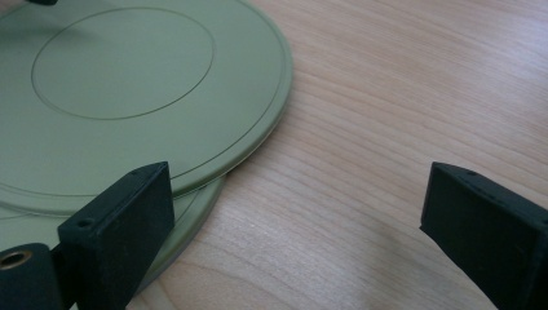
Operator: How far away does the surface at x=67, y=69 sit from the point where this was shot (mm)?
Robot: Approximately 120 millimetres
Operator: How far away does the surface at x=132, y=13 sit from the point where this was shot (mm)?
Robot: Approximately 153 millimetres
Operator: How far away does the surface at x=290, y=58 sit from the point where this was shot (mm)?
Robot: Approximately 139 millimetres
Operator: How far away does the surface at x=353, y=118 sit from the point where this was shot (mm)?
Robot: Approximately 140 millimetres
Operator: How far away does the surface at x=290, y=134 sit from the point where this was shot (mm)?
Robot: Approximately 132 millimetres
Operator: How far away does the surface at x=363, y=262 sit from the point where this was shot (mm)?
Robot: Approximately 102 millimetres
